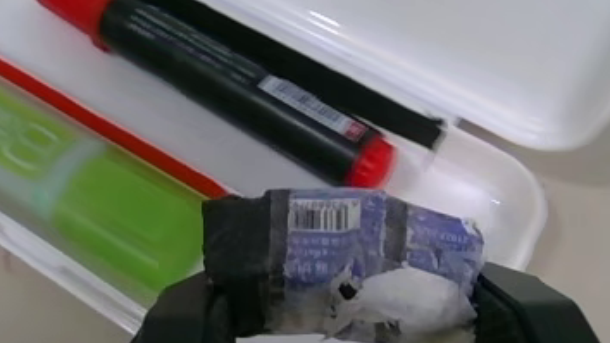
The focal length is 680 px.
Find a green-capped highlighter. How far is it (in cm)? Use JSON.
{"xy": [114, 211], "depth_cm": 16.4}
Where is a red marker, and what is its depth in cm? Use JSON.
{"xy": [336, 145], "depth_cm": 17.0}
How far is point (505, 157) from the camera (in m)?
0.174
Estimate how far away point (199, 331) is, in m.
0.075
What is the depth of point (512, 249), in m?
0.170
